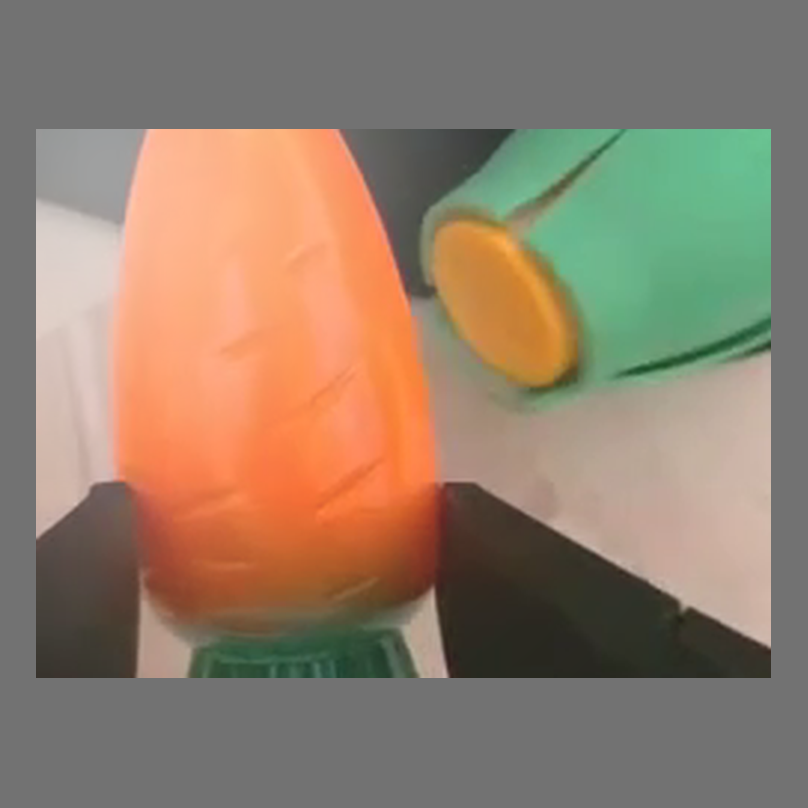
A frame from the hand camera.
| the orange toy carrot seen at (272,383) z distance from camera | 98 millimetres |
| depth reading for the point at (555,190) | 134 millimetres |
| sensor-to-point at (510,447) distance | 184 millimetres |
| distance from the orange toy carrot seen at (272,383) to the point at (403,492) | 18 millimetres |
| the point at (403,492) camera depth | 102 millimetres |
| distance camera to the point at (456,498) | 106 millimetres |
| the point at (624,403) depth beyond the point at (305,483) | 87 millimetres |
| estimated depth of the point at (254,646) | 101 millimetres |
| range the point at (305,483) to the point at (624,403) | 100 millimetres |
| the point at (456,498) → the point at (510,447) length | 79 millimetres |
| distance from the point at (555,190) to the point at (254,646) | 73 millimetres |
